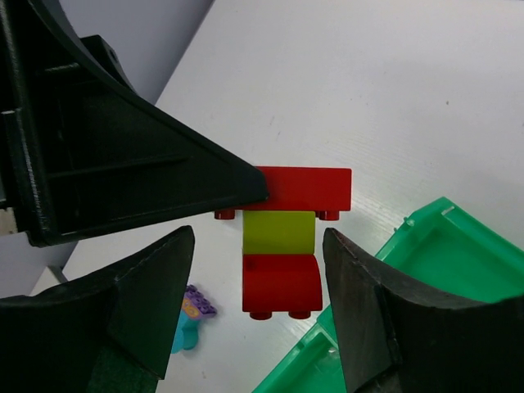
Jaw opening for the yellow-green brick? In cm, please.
1.8 cm
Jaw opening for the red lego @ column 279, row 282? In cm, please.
3.1 cm
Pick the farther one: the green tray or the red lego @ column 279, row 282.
the green tray
